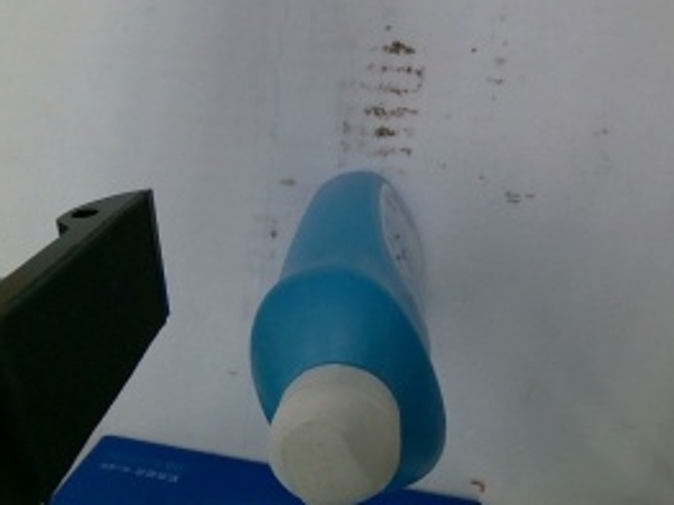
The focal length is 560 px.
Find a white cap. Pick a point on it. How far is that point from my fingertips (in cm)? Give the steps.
Where the fingertips would meet: at (424, 234), depth ≈ 11.4 cm
White cap: at (337, 416), depth ≈ 12.7 cm
Forward = object depth - fingertip depth = 12.7 - 11.4 = 1.3 cm
Right of the fingertips ≈ -1.9 cm
Down from the fingertips ≈ 4.3 cm
Straight-line distance = sqrt(forward^2 + right^2 + down^2) = sqrt(1.3^2 + (-1.9)^2 + 4.3^2) = 4.9 cm
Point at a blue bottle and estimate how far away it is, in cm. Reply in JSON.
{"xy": [344, 378], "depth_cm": 13.9}
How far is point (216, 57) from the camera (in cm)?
30.0
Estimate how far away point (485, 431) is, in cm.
34.4
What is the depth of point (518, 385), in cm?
33.6
